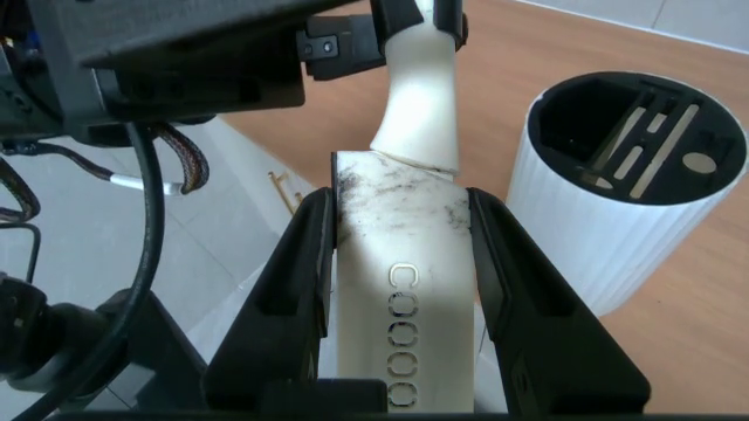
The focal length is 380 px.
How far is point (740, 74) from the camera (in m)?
0.575
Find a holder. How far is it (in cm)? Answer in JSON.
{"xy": [633, 200], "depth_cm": 26.2}
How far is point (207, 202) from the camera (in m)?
1.111
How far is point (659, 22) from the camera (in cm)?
64.2
